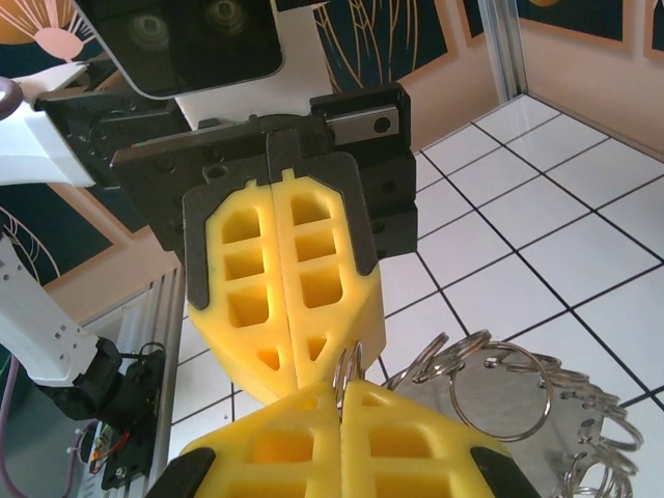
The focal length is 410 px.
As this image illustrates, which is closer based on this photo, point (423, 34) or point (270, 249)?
point (270, 249)

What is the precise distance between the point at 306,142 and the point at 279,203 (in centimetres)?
2.5

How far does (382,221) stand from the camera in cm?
16.2

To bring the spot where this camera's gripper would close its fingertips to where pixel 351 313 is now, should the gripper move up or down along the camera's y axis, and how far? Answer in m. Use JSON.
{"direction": "up", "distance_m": 0.020}

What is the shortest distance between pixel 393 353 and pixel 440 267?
0.131m

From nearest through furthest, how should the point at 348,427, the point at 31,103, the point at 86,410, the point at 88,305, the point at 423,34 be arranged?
the point at 348,427, the point at 31,103, the point at 86,410, the point at 423,34, the point at 88,305

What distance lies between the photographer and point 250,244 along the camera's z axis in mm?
111

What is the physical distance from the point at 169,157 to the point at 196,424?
0.488m

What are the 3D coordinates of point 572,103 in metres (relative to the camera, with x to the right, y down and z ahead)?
(0.369, -0.230, 0.623)

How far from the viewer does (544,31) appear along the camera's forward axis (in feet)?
1.993

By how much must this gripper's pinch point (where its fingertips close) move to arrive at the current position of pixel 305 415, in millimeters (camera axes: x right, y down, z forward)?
(-7, -5, -19)

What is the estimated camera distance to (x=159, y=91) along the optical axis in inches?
4.65

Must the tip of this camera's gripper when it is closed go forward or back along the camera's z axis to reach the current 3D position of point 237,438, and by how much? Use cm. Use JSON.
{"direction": "back", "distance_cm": 2.6}

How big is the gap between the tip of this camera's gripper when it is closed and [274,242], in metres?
0.045

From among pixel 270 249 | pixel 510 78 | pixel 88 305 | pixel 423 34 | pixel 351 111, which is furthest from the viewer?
pixel 88 305

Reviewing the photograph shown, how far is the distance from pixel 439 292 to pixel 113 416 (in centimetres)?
45.4

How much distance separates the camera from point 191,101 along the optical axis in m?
0.150

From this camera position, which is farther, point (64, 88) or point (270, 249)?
point (64, 88)

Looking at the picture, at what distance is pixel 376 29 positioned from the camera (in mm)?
653

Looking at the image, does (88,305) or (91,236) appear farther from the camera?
(88,305)

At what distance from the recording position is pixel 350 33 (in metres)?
0.649

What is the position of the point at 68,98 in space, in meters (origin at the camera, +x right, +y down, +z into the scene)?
(-0.130, -0.077, 0.201)

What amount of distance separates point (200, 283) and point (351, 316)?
0.040 metres

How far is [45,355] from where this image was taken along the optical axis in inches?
17.53

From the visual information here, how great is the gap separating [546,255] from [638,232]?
0.092 m

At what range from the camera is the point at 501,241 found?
0.509 meters

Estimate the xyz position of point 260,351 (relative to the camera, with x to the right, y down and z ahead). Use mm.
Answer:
(-17, 24, 99)
